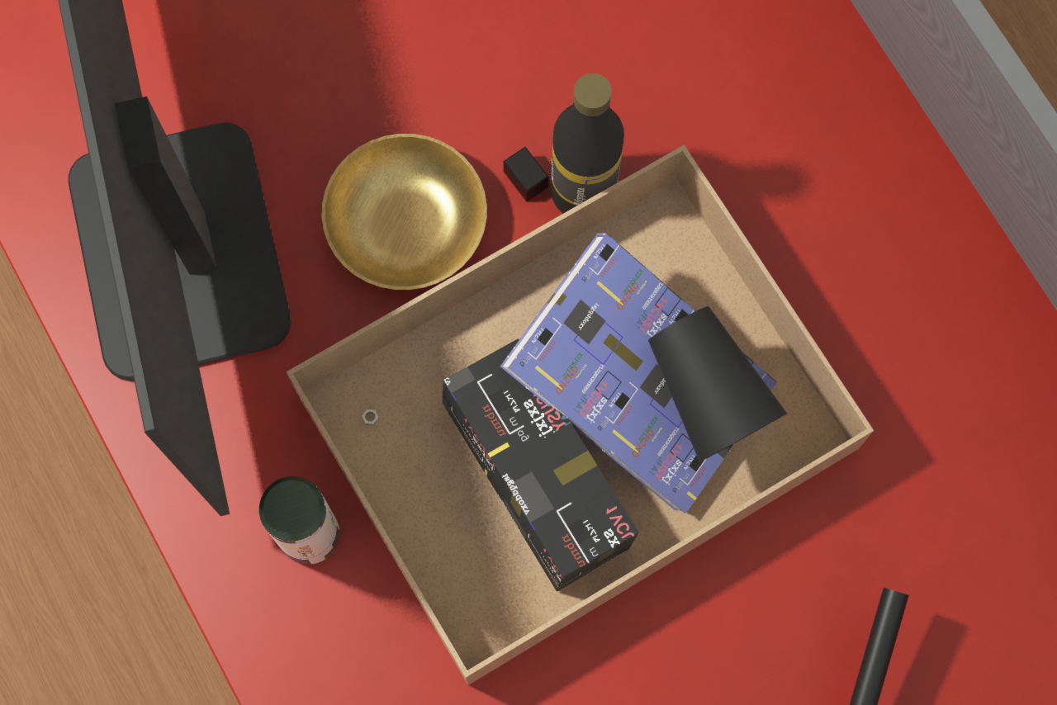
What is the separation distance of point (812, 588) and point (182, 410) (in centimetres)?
57.2

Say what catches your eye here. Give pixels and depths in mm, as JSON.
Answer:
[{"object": "monitor", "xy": [148, 234], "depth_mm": 1457}, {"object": "cup", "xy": [712, 383], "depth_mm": 1530}]

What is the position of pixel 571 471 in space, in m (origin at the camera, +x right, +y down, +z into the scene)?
(0.036, 0.100, 1.568)

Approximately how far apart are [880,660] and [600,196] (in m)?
0.461

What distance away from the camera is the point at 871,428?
1.578 m

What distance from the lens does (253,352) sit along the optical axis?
1667 mm

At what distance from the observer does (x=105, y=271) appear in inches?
66.12

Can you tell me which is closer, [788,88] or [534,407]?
[534,407]

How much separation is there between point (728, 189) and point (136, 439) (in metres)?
0.579

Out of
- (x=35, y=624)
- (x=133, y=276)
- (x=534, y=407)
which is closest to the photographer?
(x=133, y=276)

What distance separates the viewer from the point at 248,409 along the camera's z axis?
1657 mm

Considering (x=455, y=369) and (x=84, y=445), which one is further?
(x=84, y=445)

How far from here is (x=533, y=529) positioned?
1.553 m

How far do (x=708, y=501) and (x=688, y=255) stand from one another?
22.6cm

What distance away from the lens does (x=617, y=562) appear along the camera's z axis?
162.0cm

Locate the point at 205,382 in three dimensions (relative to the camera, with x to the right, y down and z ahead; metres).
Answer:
(-0.288, 0.027, 1.664)

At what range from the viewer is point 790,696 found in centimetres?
159.4

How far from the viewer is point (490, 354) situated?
159.4cm
